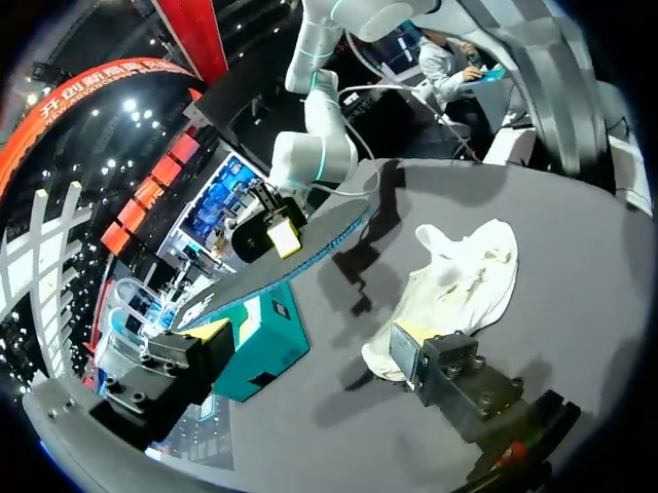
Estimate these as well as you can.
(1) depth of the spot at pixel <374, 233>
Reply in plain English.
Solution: The depth at the spot at pixel <374, 233> is 0.57m.
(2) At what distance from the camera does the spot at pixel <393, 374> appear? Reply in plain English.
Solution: From the lens, the spot at pixel <393, 374> is about 0.23m away.
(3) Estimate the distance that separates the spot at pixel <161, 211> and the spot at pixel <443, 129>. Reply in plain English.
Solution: Taking depth into account, the spot at pixel <161, 211> and the spot at pixel <443, 129> are 6.81m apart.
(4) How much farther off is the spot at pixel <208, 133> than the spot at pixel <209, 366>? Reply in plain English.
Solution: Along the optical axis, the spot at pixel <208, 133> is offset behind the spot at pixel <209, 366> by 4.91m.
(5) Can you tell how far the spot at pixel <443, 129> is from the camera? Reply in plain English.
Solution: The depth of the spot at pixel <443, 129> is 1.65m.
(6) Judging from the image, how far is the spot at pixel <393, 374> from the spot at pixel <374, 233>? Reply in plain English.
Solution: As the crow flies, the spot at pixel <393, 374> to the spot at pixel <374, 233> is 0.40m.
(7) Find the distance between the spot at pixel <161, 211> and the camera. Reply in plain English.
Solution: Along the camera's viewing axis, the spot at pixel <161, 211> is 5.11m out.
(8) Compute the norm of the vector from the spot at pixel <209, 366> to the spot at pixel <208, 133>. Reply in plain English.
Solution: The actual distance between the spot at pixel <209, 366> and the spot at pixel <208, 133> is close to 6.67m.
